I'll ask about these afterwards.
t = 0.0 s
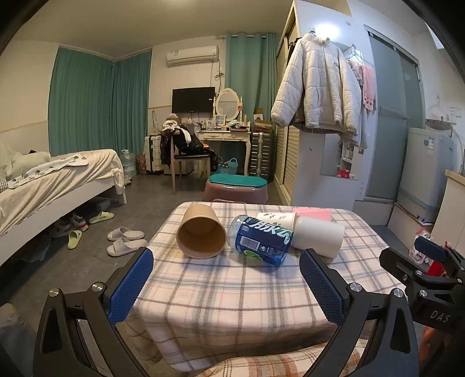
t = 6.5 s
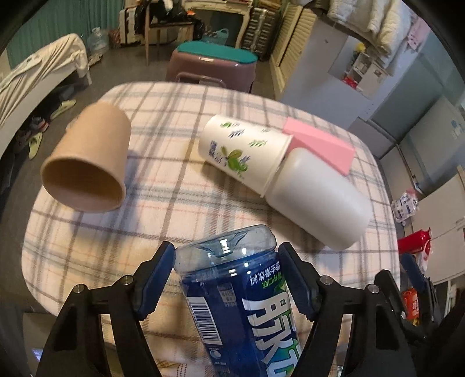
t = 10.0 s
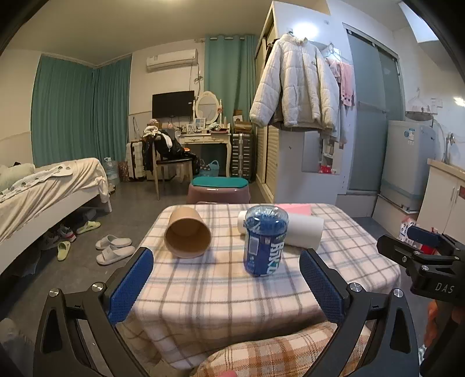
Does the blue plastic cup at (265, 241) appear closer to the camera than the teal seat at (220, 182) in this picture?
Yes
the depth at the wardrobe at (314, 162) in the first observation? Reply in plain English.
Somewhere near 122.8 cm.
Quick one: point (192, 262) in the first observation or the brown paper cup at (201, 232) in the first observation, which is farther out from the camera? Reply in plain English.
That would be the brown paper cup at (201, 232) in the first observation.
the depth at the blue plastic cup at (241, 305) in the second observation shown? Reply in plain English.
Roughly 7.9 cm from the viewpoint.
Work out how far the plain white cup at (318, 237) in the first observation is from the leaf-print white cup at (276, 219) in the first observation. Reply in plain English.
Estimated: 9.4 cm.
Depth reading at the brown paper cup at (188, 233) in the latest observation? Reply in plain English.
39.7 cm.
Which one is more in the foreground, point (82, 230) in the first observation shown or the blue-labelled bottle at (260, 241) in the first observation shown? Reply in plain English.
The blue-labelled bottle at (260, 241) in the first observation shown, by the look of it.
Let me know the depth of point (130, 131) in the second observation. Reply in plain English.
It's about 16.8 cm away.
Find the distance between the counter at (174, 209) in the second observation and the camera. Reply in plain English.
17.5 cm, roughly.
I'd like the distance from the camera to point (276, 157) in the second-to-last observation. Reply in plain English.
It's about 14.4 cm away.
